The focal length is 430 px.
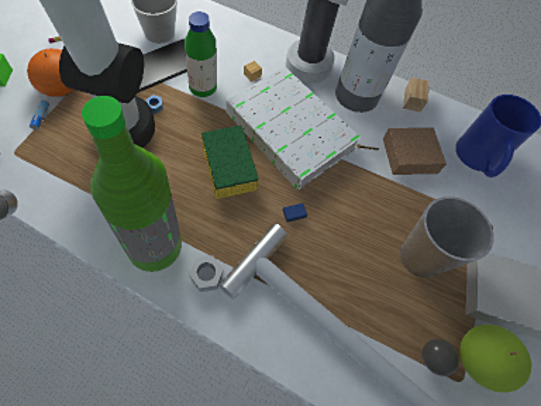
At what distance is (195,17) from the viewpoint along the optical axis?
1.894 feet

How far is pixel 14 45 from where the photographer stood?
0.710 metres

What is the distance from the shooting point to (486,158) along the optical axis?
65.8 cm

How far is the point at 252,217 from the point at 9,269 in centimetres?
92.3

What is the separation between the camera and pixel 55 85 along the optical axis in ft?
2.052

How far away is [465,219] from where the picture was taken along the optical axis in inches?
21.70

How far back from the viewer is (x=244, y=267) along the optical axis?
0.558 metres

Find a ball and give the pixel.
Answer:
(440, 357)

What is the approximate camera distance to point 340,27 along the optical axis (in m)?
1.718

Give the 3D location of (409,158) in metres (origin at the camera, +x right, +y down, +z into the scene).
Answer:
(0.205, -0.069, 0.650)

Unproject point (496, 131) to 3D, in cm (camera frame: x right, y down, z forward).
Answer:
(31.2, -10.2, 61.1)

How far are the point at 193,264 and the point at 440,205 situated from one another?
12.48 inches

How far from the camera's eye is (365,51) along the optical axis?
23.72 inches
